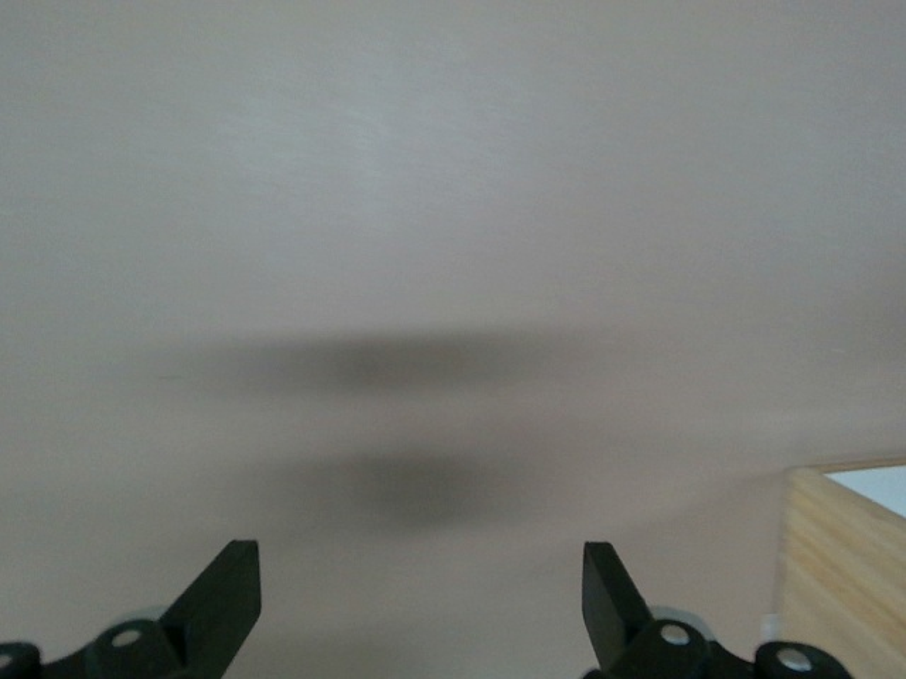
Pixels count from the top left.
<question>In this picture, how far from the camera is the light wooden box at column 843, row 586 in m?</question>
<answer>About 0.305 metres</answer>
